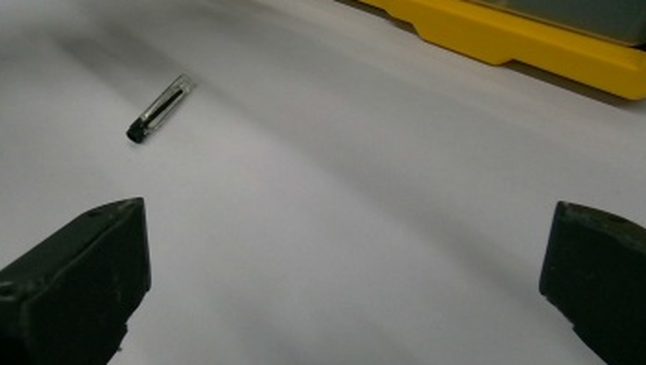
<question>Depth reading at the surface at column 521, row 247, in centimeters? Leave out the unit.</question>
<answer>15.7</answer>
<question>Depth reading at the surface at column 213, row 0, in centimeters? Leave out the unit.</question>
<answer>31.4</answer>
<question>Depth reading at the surface at column 482, row 192, in centimeters? Leave out the unit.</question>
<answer>17.6</answer>
<question>Depth reading at the surface at column 257, row 10, in centimeters? Leave out the unit.</question>
<answer>29.7</answer>
